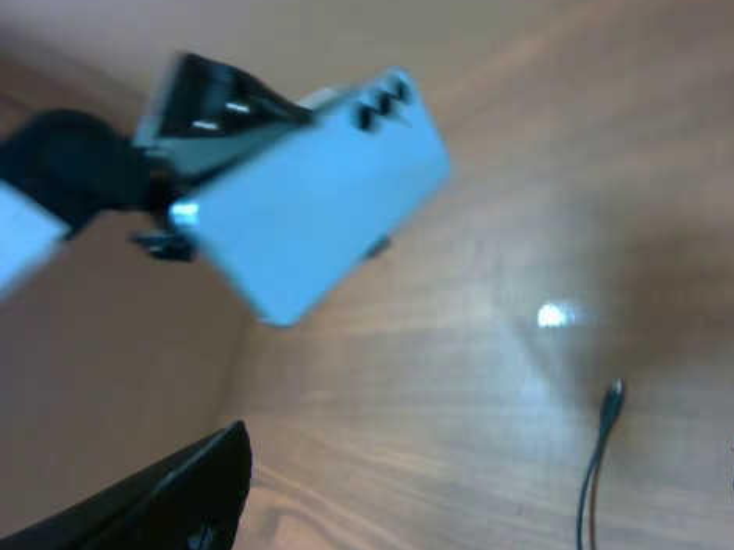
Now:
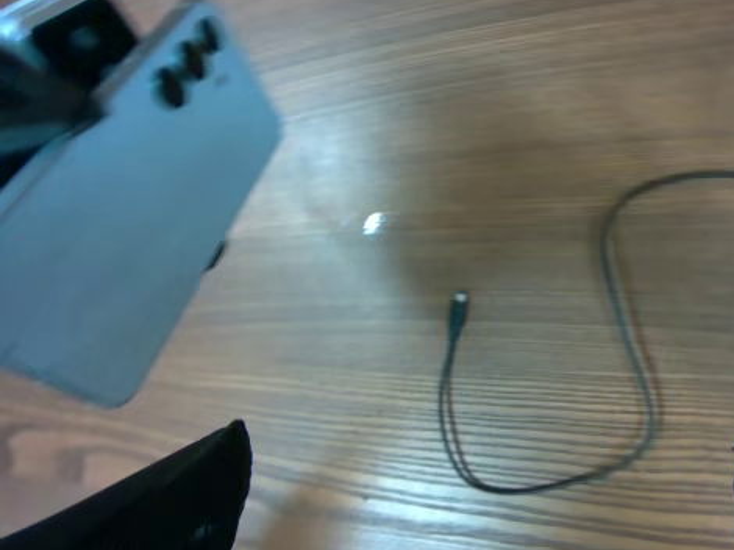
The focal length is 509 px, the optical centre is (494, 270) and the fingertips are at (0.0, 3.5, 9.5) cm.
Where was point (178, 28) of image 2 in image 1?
[376, 79]
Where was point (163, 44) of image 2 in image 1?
[364, 87]
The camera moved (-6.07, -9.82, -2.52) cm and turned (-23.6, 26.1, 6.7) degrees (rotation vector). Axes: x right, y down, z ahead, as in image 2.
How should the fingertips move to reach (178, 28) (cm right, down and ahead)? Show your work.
In image 1: (376, 79)
Lens distortion: small
With the camera's turn undone = (376, 79) rotated by (23.6, -26.1, -6.7) degrees = (-99, -316)
Disparity in y = -316 − 28 = -344 px
Pixels from centre = -316 − 270 = -586 px
Depth = (focal length × move down − pixels from centre × move ahead) ÷ disparity = (509 × (-9.82) − (-586) × (-2.52)) ÷ (-344) = (-4998.38 − 1476.72) ÷ (-344) = -6475.1 ÷ (-344) = 18.8 cm
Right of the camera ≈ -11.8 cm
Down from the camera ≈ -9.1 cm
From the fingertips = (right, down, depth) − fingertips = (-11.8, -9.1, 18.8) − (0.0, 3.5, 9.5) = (-11.8, -12.6, 9.3) cm
Is that point where the fingertips would close? no
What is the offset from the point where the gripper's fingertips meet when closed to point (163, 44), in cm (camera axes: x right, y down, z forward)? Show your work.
In image 1: (364, 87)
Lens distortion: small
With the camera's turn undone = (364, 87) rotated by (23.6, -26.1, -6.7) degrees = (-121, -302)
Disparity in y = -302 − 44 = -346 px
Pixels from centre = -302 − 270 = -572 px
Depth = (focal length × move down − pixels from centre × move ahead) ÷ disparity = (509 × (-9.82) − (-572) × (-2.52)) ÷ (-346) = (-4998.38 − 1441.44) ÷ (-346) = -6439.82 ÷ (-346) = 18.6 cm
Right of the camera ≈ -12.3 cm
Down from the camera ≈ -8.4 cm
From the fingertips = (right, down, depth) − fingertips = (-12.3, -8.4, 18.6) − (0.0, 3.5, 9.5) = (-12.3, -11.9, 9.1) cm
Is that point where the fingertips would close? no
